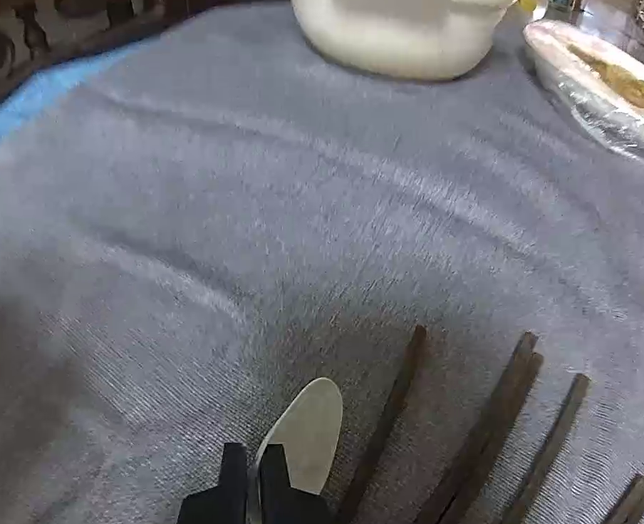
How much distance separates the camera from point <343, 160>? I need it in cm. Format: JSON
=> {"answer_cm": 23.2}
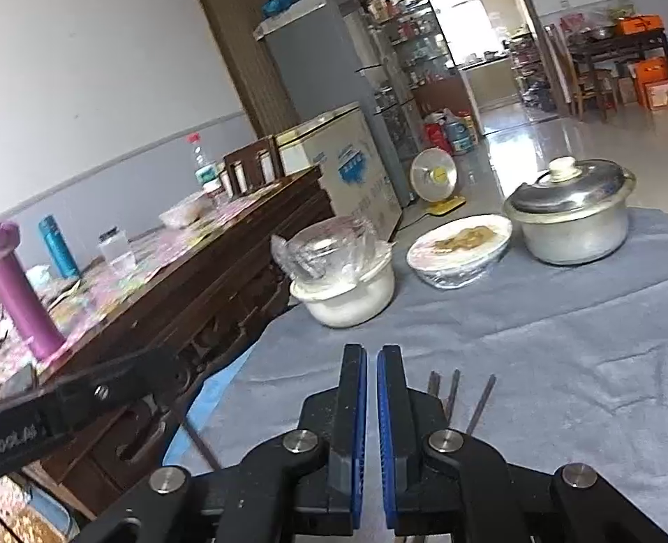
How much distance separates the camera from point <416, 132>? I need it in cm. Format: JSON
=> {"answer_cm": 377.5}
